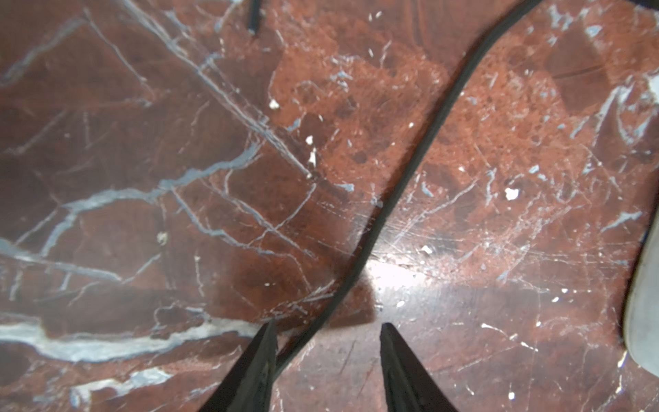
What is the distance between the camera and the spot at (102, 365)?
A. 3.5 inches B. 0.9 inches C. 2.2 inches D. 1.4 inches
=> A
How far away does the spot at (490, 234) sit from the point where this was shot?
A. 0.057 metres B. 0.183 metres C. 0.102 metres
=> C
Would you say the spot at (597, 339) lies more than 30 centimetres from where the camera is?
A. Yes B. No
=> B
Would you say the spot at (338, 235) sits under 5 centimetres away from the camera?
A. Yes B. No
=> B
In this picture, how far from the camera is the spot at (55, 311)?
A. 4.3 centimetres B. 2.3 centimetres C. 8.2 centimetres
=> C
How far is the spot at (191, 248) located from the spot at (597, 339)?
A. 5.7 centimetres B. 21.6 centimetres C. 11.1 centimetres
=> B
